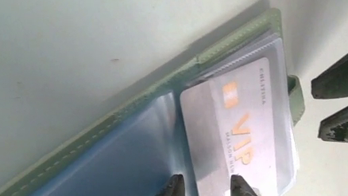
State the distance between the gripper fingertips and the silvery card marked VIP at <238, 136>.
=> 0.028 m.
